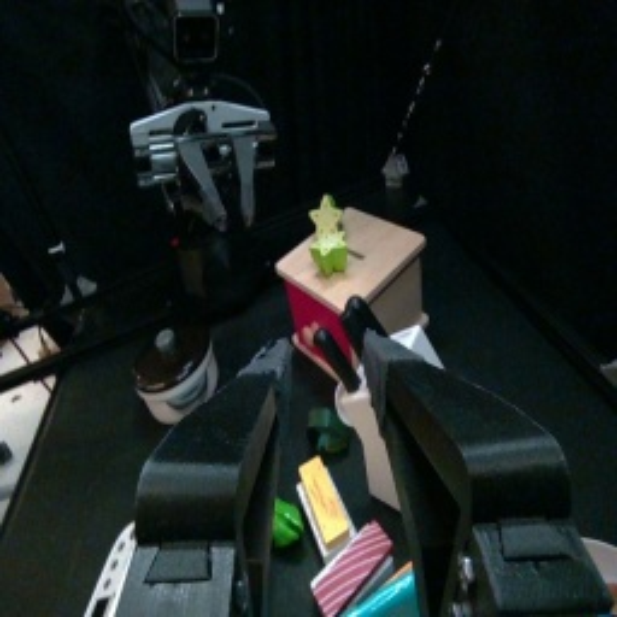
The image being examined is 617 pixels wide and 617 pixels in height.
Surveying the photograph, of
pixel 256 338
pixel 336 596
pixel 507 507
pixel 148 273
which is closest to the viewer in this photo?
pixel 507 507

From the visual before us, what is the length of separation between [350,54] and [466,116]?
10.97 inches

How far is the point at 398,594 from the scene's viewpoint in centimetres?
21.2

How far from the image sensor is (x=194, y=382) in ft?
1.587

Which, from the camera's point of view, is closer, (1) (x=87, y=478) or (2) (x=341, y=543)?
(2) (x=341, y=543)

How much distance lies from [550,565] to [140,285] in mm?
814

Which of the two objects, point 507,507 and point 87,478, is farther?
point 87,478

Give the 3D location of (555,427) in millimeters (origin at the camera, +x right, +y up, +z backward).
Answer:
(254, -94, -388)

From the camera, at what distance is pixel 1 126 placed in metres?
0.643

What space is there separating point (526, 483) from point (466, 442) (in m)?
0.012

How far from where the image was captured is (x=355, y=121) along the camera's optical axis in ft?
2.576

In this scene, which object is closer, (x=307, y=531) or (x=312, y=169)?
(x=307, y=531)

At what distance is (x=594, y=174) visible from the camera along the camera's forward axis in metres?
0.386

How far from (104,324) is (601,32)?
78.3 cm

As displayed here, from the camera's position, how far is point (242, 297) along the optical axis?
0.651m

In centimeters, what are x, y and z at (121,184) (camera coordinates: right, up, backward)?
(-36.5, 17.7, -72.6)

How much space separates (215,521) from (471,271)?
59.3cm

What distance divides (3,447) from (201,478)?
5.619ft

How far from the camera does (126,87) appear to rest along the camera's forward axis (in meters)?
0.674

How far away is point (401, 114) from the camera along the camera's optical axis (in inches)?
29.85

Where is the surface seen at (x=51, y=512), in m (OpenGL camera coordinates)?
(-0.315, -0.188, -0.456)

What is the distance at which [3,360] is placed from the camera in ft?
2.434

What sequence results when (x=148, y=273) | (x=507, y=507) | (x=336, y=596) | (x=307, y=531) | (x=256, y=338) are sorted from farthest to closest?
1. (x=148, y=273)
2. (x=256, y=338)
3. (x=307, y=531)
4. (x=336, y=596)
5. (x=507, y=507)
